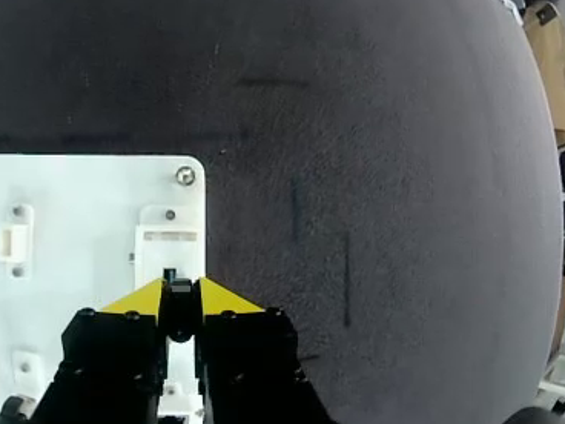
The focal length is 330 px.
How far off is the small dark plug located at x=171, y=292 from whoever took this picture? Approx. 4.0 in.
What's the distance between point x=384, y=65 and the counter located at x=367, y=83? Approx. 1.0 in.
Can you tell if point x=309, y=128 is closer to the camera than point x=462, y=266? Yep.
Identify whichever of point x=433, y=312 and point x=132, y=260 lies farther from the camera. Point x=433, y=312.
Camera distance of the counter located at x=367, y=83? Approx. 7.8 in.
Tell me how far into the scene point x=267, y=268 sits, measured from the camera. Approx. 6.7 in.
